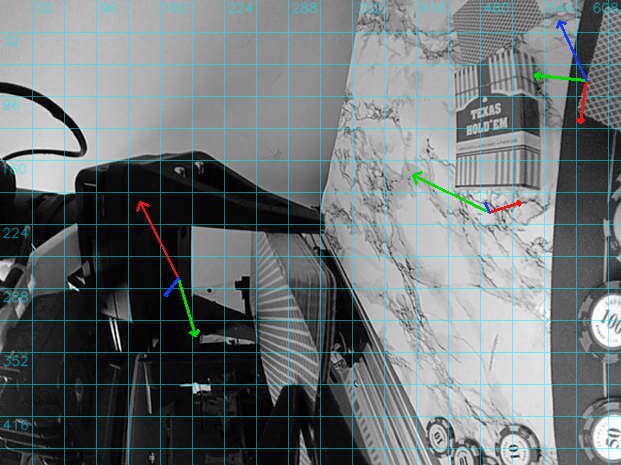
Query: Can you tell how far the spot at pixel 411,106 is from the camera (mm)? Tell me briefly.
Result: Close to 313 millimetres.
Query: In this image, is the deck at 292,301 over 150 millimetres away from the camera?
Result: no
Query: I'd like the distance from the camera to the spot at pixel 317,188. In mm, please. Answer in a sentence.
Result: It's about 630 millimetres away.
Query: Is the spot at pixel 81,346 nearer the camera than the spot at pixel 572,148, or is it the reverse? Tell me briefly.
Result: The spot at pixel 81,346, it seems.
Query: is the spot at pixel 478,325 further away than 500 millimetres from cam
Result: no
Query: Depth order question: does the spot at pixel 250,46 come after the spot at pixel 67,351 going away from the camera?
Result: yes
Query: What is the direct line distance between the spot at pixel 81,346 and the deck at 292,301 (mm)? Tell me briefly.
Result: Roughly 67 millimetres in a straight line.
